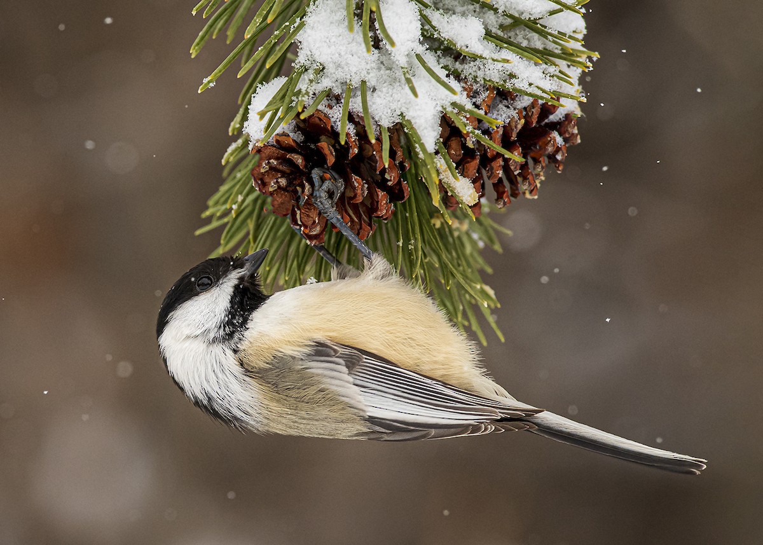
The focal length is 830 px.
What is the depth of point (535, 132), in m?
0.17
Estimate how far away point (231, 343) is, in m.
0.20
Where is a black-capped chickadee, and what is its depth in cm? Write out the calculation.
Pixel: (347, 364)
Edges: (160, 315), (702, 460)
Size in pixels = sqrt((702 - 160)^2 + (460 - 315)^2) = 561 px
Actual size ≈ 13.0 cm
Depth = focal length * actual size / size in pixels = 830 * 13.0 / 561 = 19.2 cm
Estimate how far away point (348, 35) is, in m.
0.14
